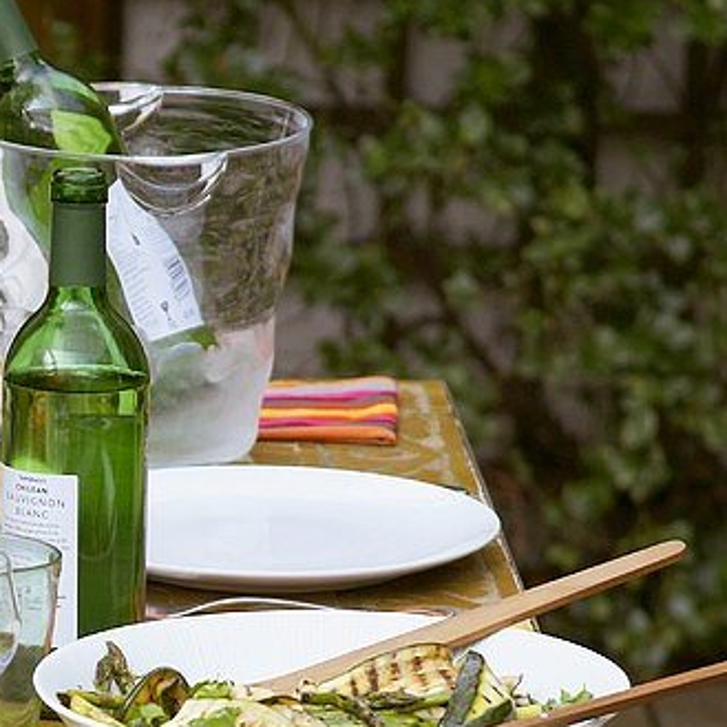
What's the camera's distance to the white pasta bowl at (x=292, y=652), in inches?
98.3
